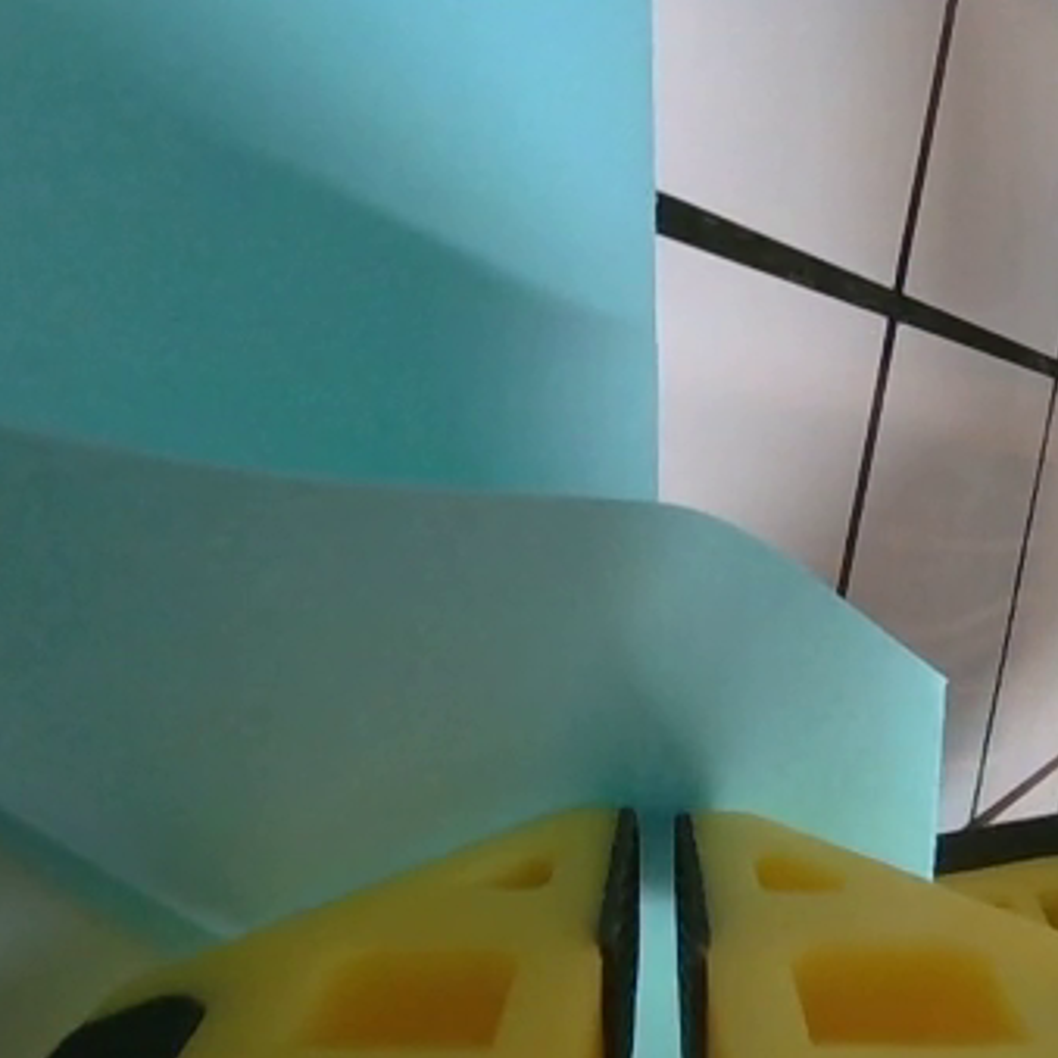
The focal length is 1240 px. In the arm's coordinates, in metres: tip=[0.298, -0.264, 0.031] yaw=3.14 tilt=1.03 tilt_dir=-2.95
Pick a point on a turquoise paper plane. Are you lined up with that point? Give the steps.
Turquoise paper plane: at (276, 257)
Where the gripper would land, going straight down: (434, 779)
Error right in the image ≈ -0.010 m
Error up in the image ≈ 0.045 m
Image right, in the arm's axes = (cos(yaw), sin(yaw)) = (cos(3.14), sin(3.14)) = (-1.000, 0.002)
Image up, in the arm's axes = (-sin(yaw), cos(yaw)) = (-0.002, -1.000)
Move = error right × image right + error up × image up = -0.010 × (-1.000, 0.002) + 0.045 × (-0.002, -1.000) = (0.010, -0.045) m
New position = tip + move = (0.298, -0.264) + (0.010, -0.045) = (0.308, -0.309) m
Distance to move = √(0.010² + (-0.045)²) = 0.046 m
Lined up (within 0.02 m)? 0.046 ≥ 0.02, so no
